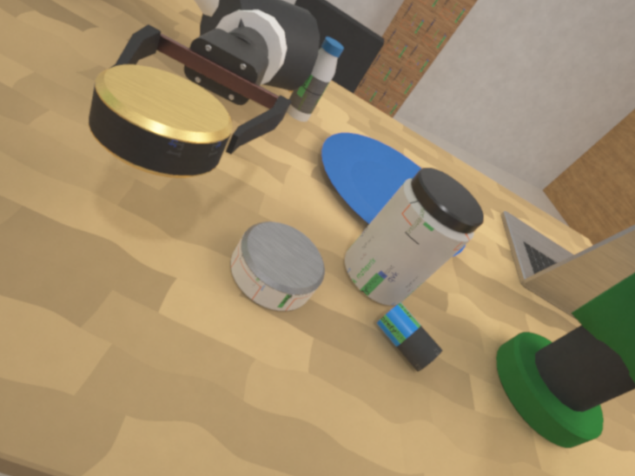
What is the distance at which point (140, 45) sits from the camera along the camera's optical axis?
0.316 meters

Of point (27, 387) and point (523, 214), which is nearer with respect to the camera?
point (27, 387)

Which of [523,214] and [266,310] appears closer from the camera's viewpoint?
[266,310]

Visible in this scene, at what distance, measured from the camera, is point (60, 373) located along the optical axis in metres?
0.252

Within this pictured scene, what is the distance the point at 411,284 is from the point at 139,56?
1.067ft

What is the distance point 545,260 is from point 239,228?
0.587 metres

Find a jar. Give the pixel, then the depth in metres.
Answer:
[413, 236], 0.379 metres

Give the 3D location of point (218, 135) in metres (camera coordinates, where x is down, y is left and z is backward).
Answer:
(-0.065, 0.063, -0.254)

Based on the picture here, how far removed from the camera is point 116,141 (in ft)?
0.766

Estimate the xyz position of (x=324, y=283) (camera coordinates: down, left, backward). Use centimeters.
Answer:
(4.8, -0.7, -42.2)

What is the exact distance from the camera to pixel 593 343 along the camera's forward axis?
15.85 inches

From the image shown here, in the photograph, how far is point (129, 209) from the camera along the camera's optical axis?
361mm

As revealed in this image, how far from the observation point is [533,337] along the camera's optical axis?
488mm

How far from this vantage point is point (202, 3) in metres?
0.492

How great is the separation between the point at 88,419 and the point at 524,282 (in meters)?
0.613

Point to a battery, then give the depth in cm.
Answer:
(409, 337), 39.2 cm

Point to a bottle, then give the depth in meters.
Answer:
(315, 82), 0.599 meters

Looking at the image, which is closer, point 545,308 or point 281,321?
point 281,321

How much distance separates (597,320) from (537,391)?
95mm

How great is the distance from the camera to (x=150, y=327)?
30.0cm

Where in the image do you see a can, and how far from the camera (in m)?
(158, 122), 0.229 m
